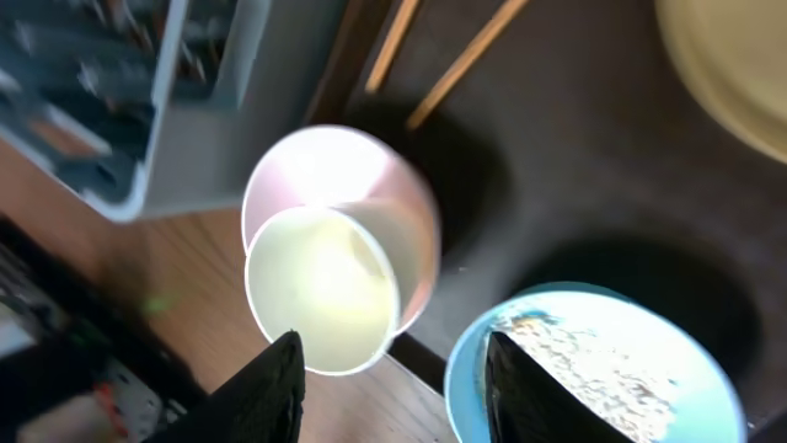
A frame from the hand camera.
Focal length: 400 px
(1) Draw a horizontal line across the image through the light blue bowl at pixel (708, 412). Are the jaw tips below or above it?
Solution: above
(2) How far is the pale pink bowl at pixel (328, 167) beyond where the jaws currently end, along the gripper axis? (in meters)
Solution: around 0.153 m
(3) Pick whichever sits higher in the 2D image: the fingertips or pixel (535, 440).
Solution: the fingertips
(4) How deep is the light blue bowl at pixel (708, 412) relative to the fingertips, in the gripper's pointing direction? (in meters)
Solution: around 0.055 m
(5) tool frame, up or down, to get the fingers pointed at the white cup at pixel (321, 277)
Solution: down
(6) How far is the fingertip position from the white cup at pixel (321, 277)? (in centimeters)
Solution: around 10.6 cm
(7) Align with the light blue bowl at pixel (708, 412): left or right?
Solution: right
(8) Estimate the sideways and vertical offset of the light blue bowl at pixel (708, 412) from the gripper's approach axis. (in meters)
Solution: right 0.143 m, then down 0.081 m
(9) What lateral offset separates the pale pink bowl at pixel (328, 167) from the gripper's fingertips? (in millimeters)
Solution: left 37 mm
